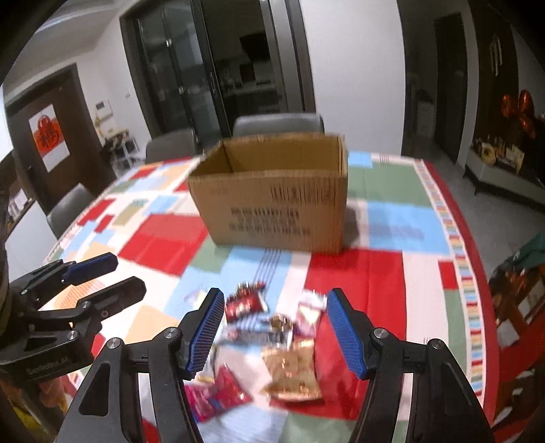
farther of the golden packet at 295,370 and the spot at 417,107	spot at 417,107
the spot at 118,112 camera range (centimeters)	146
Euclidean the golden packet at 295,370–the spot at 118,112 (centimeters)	256
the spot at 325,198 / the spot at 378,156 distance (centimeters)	45
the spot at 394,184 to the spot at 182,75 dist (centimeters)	181
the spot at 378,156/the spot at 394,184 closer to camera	spot at 394,184
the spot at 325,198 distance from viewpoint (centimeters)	26
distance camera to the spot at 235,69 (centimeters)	291
